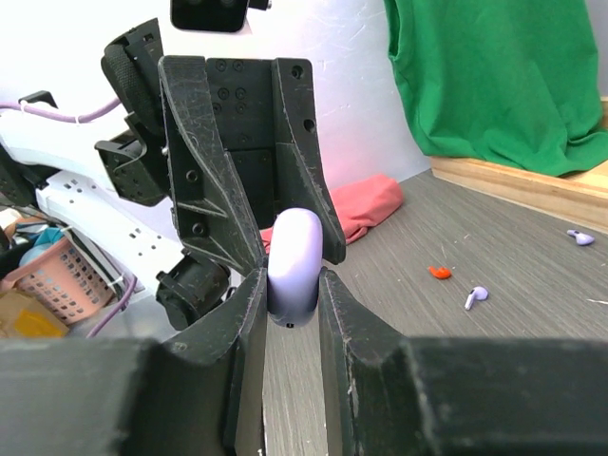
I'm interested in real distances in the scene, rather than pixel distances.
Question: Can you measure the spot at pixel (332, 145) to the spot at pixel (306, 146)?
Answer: 22.8 in.

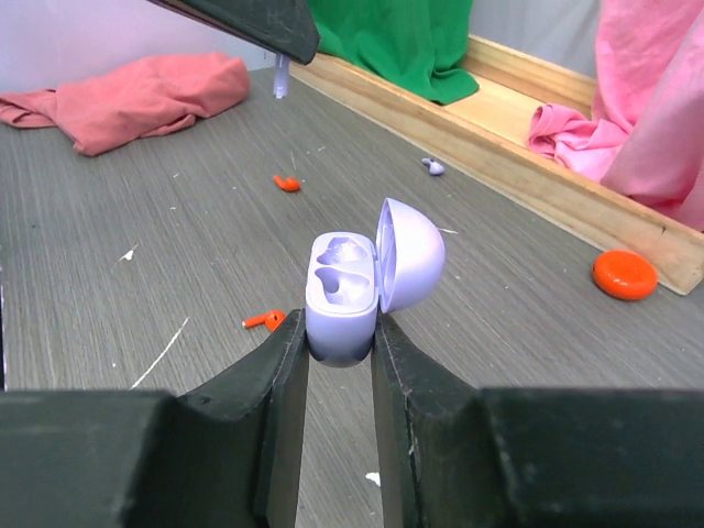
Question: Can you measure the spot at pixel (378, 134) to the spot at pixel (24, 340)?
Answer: 16.4 in.

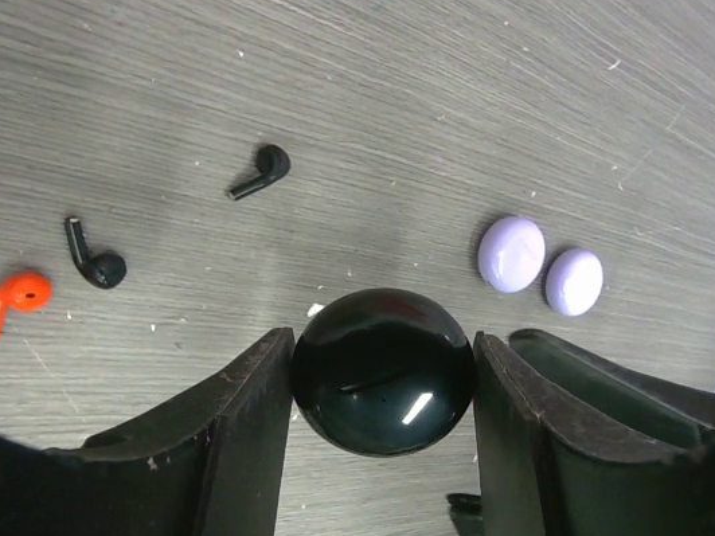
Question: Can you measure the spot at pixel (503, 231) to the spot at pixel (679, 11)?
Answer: 9.3 in.

